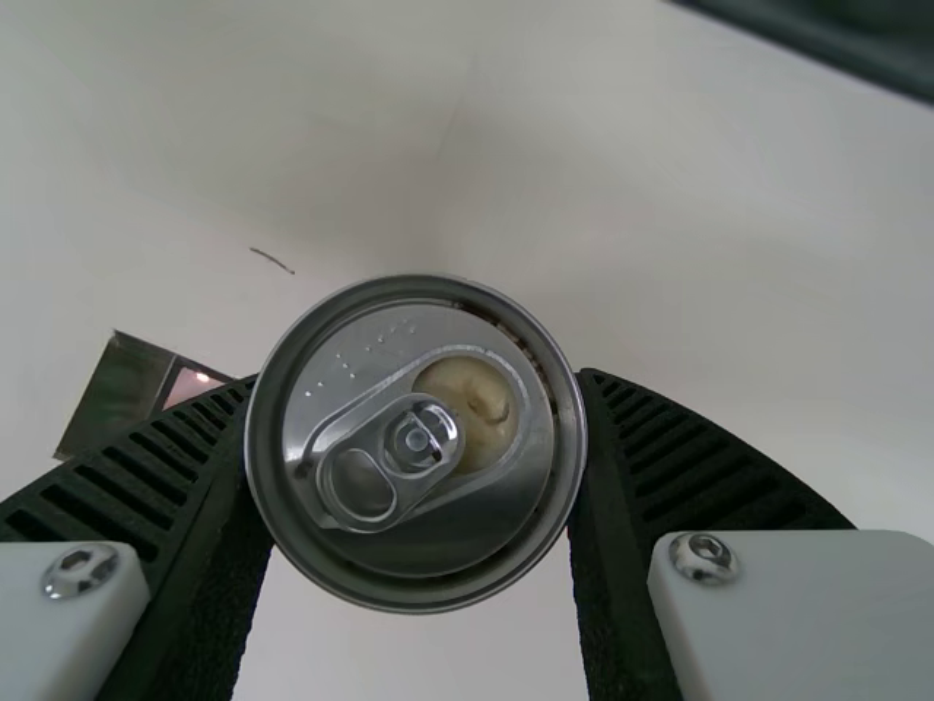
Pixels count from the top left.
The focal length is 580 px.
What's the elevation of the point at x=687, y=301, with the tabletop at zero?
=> It's 0.0 centimeters up.
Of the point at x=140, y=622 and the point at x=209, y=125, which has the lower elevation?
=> The point at x=209, y=125 is lower.
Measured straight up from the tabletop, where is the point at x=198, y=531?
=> Its height is 17.4 centimeters.
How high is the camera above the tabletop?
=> It's 25.5 centimeters up.
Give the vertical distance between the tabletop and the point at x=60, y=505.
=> Its height is 17.2 centimeters.
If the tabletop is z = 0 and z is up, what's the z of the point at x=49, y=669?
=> It's 19.3 centimeters up.
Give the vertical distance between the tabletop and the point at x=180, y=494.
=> It's 16.8 centimeters up.
